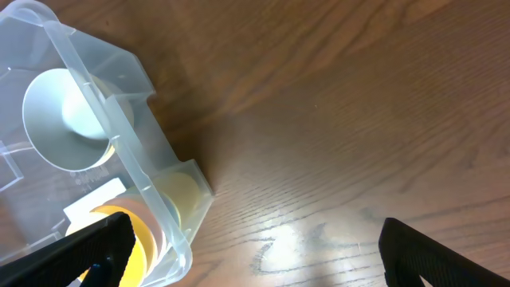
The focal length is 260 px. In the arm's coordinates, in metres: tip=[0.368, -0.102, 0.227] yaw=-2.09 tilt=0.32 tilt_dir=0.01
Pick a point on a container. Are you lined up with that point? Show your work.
Container: pixel (137, 164)
Where the gripper would land: (284, 141)
Offset right in the image ~ -0.124 m
Offset up in the image ~ -0.006 m
Image right, in the arm's axes = (cos(yaw), sin(yaw)) = (cos(-2.09), sin(-2.09)) = (-0.496, -0.868)
Image up, in the arm's axes = (-sin(yaw), cos(yaw)) = (0.868, -0.496)
Move = offset right * image right + offset up * image up = -0.124 * (-0.496, -0.868) + (-0.006) * (0.868, -0.496) = (0.056, 0.111) m
Goal = tip + move = (0.368, -0.102) + (0.056, 0.111) = (0.424, 0.009) m
Distance to move = sqrt(0.056**2 + 0.111**2) = 0.124 m
Lined up (within 0.02 m)? 0.124 >= 0.02, so no
